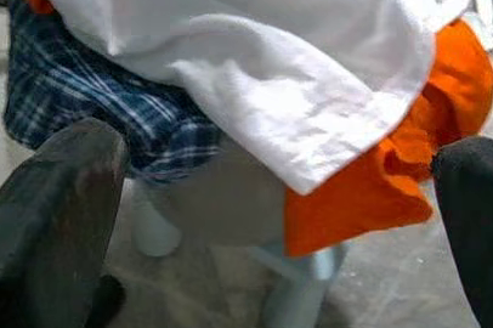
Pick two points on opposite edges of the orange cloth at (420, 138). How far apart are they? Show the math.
True span ≈ 16.5 cm
Edge pixels: (310, 253), (490, 66)
Apparent span = √((490 - 310)² + (253 - 66)²) = 260 px
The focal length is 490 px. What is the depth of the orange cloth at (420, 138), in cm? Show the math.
Depth = focal length · true span / apparent span = 490 · 16.5 / 260 = 31.1 cm
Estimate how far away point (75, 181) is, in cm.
7.4
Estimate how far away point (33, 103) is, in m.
0.298
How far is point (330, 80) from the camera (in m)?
0.268
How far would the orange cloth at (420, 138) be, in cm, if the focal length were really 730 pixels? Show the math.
Depth = focal length · true span / apparent span = 730 · 16.5 / 260 = 46.3 cm
